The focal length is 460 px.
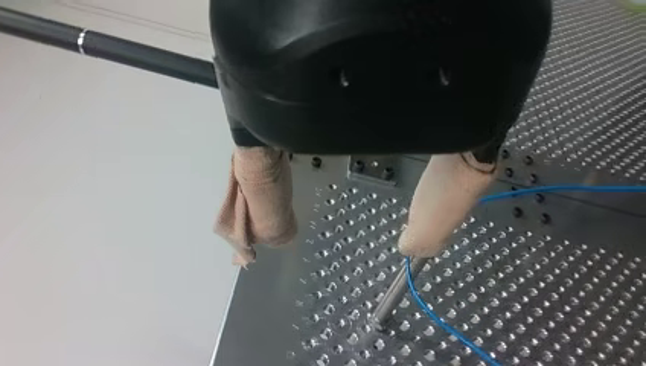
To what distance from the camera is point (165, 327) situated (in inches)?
12.45

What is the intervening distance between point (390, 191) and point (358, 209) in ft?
0.151

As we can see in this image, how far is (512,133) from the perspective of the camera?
0.574 meters

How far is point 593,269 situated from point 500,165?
0.473ft

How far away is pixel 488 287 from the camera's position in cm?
40.4

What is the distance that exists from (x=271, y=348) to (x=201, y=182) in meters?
0.164

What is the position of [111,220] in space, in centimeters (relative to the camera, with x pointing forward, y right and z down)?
(36.2, -16.8, 1.8)

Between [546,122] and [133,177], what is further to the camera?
[546,122]

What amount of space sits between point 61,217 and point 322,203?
0.210 meters

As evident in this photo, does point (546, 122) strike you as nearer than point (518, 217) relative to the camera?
No

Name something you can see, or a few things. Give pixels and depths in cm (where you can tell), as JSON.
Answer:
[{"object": "blue cable", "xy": [422, 307]}, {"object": "post", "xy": [392, 293], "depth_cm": 31.9}]

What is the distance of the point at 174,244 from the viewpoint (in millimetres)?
360

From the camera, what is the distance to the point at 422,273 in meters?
0.398

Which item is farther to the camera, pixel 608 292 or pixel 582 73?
pixel 582 73

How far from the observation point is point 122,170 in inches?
15.78

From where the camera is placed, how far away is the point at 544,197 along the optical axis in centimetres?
50.3

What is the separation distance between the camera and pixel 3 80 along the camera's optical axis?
18.63 inches

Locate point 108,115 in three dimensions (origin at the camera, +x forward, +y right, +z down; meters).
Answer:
(0.465, -0.220, -0.082)
